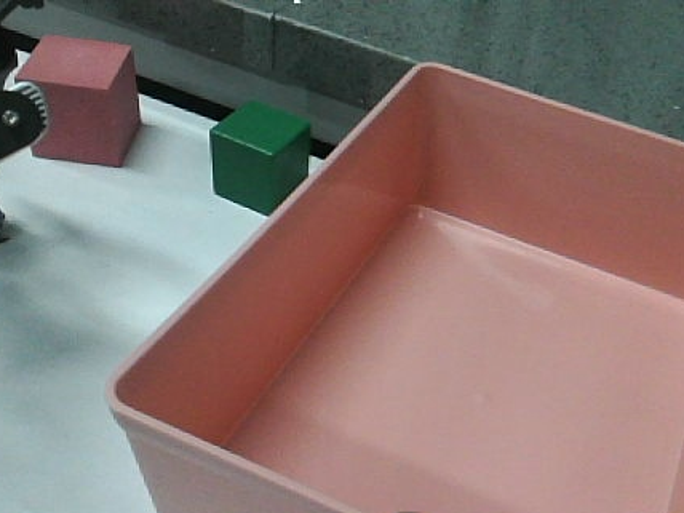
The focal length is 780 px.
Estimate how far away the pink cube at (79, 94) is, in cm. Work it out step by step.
Actual span ≈ 7.9 cm
Edges: (71, 159), (86, 40)
Span in the image = sqrt((86 - 71)^2 + (159 - 40)^2) = 120 px
Distance = focal length * actual span / span in the image = 780 * 7.9 / 120 = 51.4 cm
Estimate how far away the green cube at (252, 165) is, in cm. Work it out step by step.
Actual span ≈ 6.8 cm
Edges: (238, 203), (276, 108)
Span in the image = sqrt((276 - 238)^2 + (203 - 108)^2) = 102 px
Distance = focal length * actual span / span in the image = 780 * 6.8 / 102 = 52.0 cm
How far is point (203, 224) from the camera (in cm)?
52.0
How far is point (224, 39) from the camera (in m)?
0.545
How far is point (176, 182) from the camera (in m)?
0.546
